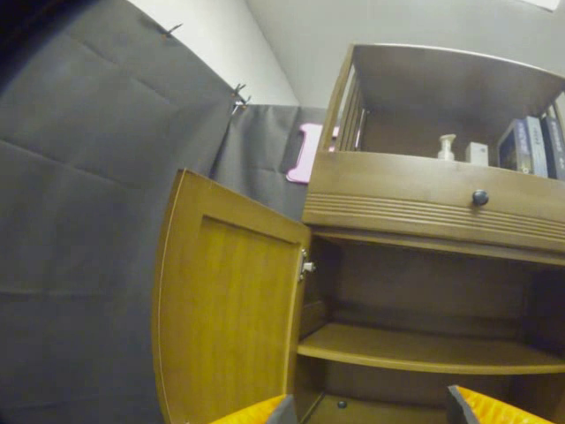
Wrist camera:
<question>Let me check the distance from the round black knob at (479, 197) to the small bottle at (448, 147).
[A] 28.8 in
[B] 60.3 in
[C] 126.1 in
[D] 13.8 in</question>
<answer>D</answer>
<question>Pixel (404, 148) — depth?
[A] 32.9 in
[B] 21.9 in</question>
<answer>A</answer>
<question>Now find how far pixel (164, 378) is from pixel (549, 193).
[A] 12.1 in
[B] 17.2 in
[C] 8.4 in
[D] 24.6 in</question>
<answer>D</answer>
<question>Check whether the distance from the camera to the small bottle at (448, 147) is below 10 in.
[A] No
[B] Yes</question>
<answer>A</answer>
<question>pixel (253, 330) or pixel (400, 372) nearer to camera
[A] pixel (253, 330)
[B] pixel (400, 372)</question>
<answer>A</answer>
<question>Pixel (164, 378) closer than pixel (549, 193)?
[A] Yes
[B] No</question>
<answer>A</answer>
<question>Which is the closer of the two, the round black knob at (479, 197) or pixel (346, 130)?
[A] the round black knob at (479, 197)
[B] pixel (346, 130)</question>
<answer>A</answer>
